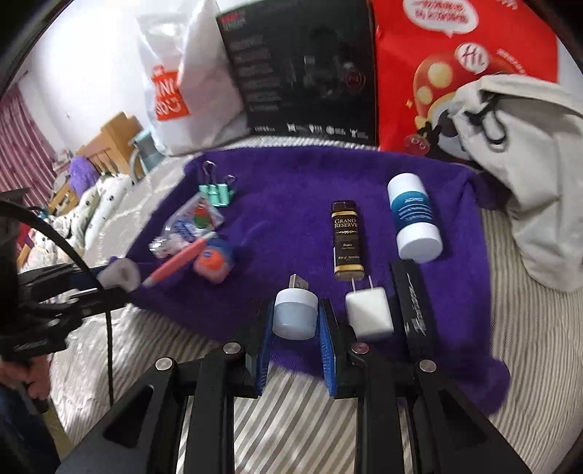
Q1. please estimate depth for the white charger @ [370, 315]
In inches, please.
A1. Around 5.0 inches.

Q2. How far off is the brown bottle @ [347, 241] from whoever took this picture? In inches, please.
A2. It's about 7.1 inches away.

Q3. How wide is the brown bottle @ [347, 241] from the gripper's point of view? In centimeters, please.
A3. Approximately 2.3 centimeters.

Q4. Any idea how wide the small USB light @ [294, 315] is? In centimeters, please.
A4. 2.2 centimeters wide.

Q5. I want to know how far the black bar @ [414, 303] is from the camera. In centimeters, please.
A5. It's roughly 13.8 centimeters from the lens.

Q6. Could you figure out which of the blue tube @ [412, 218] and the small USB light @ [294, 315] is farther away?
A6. the blue tube

